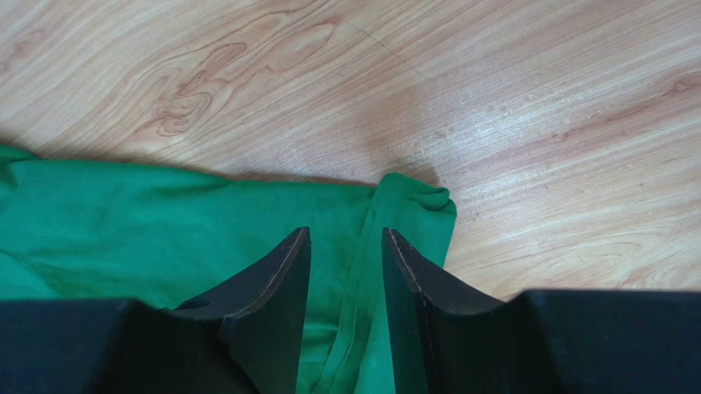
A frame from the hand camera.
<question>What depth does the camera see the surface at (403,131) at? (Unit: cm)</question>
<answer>about 20.4 cm</answer>
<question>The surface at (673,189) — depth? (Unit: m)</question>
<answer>about 0.192 m</answer>
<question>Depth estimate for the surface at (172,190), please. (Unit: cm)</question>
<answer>about 23.1 cm</answer>
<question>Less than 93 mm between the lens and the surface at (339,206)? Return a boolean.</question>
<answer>false</answer>
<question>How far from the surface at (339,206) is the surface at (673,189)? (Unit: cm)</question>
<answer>about 18.6 cm</answer>
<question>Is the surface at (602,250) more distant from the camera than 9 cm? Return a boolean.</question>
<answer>true</answer>
